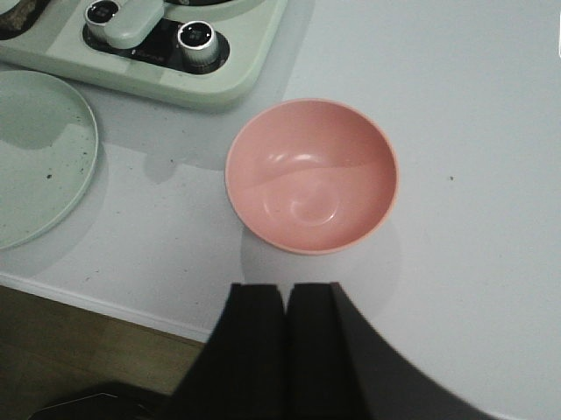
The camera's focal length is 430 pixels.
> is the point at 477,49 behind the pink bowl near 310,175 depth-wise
Yes.
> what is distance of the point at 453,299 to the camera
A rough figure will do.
Around 36 centimetres.
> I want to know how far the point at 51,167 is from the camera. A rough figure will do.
It's roughly 40 centimetres from the lens.
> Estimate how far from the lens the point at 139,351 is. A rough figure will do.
Estimated at 109 centimetres.
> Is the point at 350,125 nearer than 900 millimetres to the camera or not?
Yes.
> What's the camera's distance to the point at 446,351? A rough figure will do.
34 centimetres.
